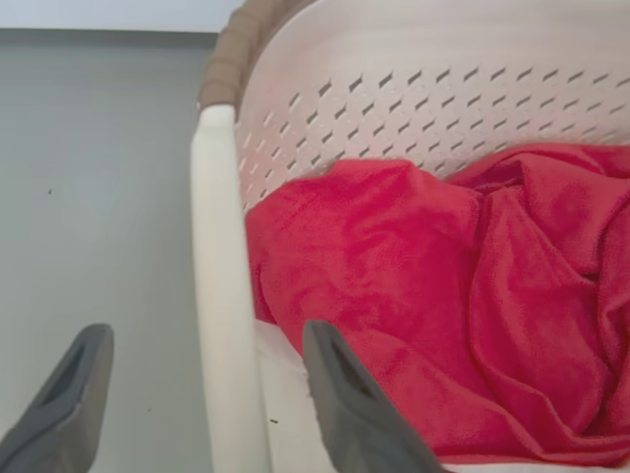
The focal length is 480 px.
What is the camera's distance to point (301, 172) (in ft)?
0.792

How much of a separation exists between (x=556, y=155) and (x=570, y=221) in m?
0.033

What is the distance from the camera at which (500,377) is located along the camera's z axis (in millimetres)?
231

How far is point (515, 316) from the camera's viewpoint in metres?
0.237

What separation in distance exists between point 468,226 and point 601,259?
2.32 inches

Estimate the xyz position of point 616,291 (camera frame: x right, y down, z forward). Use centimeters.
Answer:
(12.9, 2.5, 23.6)

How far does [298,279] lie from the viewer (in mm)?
233

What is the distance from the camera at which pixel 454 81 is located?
222mm

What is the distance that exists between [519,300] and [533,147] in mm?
76

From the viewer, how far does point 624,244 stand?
0.244 meters

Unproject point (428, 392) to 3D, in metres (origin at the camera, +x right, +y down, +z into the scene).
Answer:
(0.049, 0.069, 0.224)

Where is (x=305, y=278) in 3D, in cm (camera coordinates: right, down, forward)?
(-0.6, 2.0, 23.3)

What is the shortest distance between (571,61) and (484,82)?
0.119ft

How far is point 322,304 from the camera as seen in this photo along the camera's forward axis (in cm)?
23.0

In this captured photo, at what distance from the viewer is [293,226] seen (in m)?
0.239

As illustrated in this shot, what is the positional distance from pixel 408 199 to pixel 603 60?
9.6 centimetres

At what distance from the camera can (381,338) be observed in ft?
0.762

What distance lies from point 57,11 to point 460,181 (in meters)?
0.228
